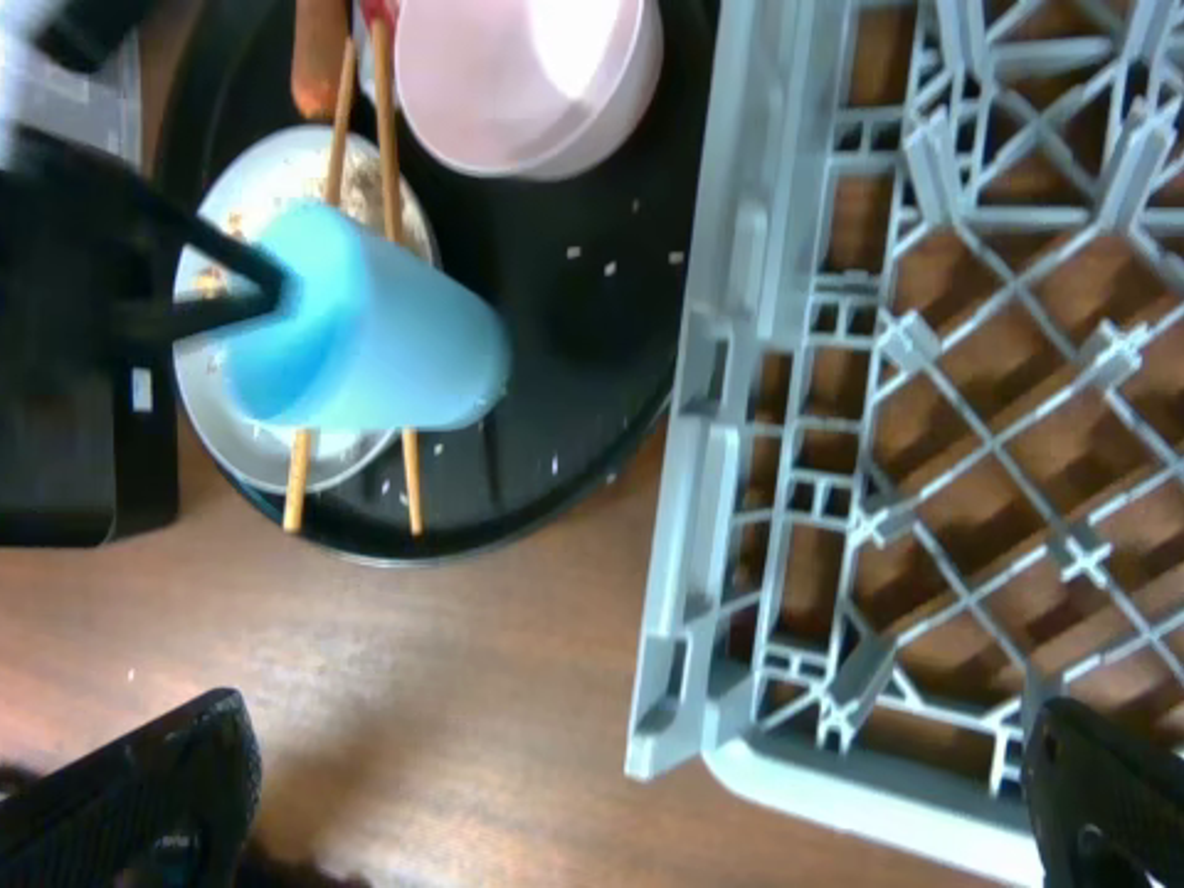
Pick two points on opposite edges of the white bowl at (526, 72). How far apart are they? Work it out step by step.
Actual size ≈ 11.3 cm
Edges: (398, 91), (654, 91)
Apparent size = 654 − 398 = 256 px
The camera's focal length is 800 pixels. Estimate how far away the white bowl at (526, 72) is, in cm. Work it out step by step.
Distance from the camera = focal length × actual size ÷ apparent size = 800 × 11.3 ÷ 256 = 35.3 cm
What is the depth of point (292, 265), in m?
0.279
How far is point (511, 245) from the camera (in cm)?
37.8
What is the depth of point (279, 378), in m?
0.278
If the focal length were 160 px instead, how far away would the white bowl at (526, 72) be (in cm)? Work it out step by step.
Distance from the camera = focal length × actual size ÷ apparent size = 160 × 11.3 ÷ 256 = 7.1 cm
